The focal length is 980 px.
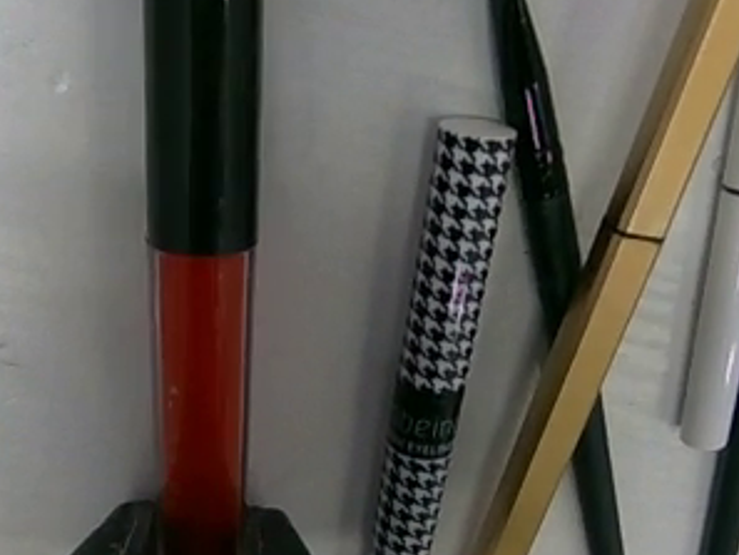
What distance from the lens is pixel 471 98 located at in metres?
0.127

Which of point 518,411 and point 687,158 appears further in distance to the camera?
point 518,411

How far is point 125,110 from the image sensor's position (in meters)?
0.119

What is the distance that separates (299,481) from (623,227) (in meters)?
0.058

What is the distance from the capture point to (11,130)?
11.6 centimetres

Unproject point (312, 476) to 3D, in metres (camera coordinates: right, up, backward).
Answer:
(-0.009, -0.030, -0.145)

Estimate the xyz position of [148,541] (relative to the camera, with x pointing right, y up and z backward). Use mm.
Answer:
(-29, -35, -123)

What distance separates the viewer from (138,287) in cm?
12.8

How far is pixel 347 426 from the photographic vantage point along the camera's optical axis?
0.143 metres

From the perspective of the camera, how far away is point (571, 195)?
135 mm

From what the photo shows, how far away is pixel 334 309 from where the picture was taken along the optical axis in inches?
5.32

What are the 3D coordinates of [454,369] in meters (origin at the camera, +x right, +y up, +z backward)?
(0.011, -0.013, -0.134)

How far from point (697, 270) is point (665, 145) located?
0.027 meters

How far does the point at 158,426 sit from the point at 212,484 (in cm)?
1.1

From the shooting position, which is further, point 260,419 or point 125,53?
point 260,419

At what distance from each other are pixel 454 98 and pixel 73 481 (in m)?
0.075

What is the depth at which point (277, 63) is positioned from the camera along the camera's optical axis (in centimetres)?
12.1

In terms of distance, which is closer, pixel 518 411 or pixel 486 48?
pixel 486 48

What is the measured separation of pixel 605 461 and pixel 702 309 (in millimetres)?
26

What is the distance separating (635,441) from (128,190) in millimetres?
86

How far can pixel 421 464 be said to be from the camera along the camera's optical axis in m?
0.139
